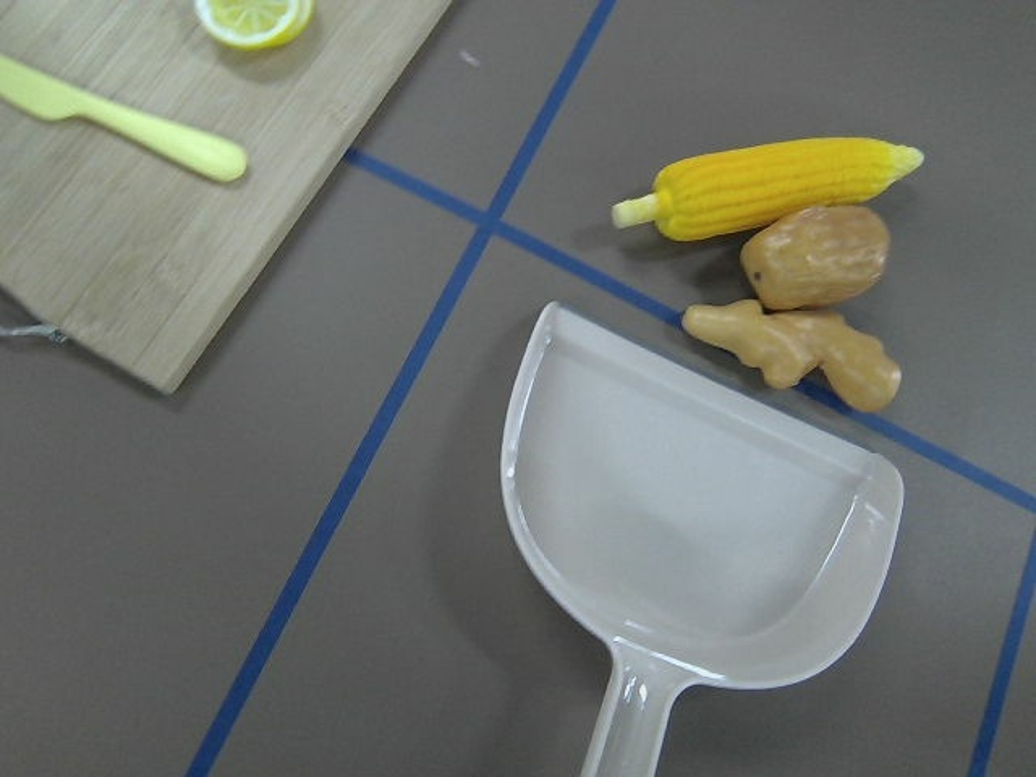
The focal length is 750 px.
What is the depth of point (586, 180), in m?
0.474
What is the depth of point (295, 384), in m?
0.423
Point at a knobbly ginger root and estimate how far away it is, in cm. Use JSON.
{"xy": [789, 343], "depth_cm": 44.2}
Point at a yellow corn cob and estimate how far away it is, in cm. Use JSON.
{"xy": [724, 193], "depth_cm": 43.3}
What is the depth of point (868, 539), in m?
0.425
